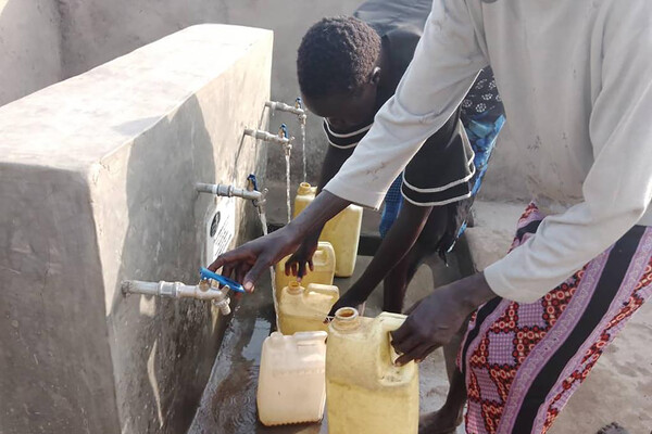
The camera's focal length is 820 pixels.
What depth would a depth sensor at the camera report for the spot at pixel 579,243? A rough figure will do.
Approx. 1.5 m
i need the depth for the spot at pixel 375,368
A rough figure will do.
Approx. 1.8 m
Judge whether the yellow jerrycan handle @ 387,329 lies more than 0.9 m away from the camera. Write 1 for yes and 0 for no.
1
How far back from the lens is the yellow jerrycan @ 292,379? A rough figure will do.
Approx. 2.1 m
What's the distance from my viewpoint to the tap pipe @ 180,292? A rough figure will do.
Approx. 1.7 m
Please report the distance between the lens and the spot at pixel 390,136. A rough figure will do.
Approx. 1.9 m
Let me know the depth of the spot at pixel 540,371. A rough figure will do.
Approx. 1.8 m
